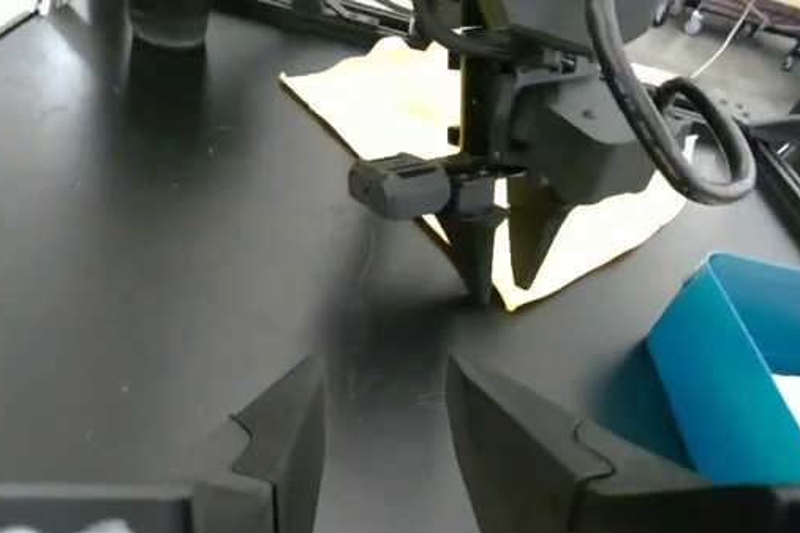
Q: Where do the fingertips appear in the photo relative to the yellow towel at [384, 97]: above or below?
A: below
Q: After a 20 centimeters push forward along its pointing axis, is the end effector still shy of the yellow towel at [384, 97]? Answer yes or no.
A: yes
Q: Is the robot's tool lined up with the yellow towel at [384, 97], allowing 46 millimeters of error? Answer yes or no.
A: no
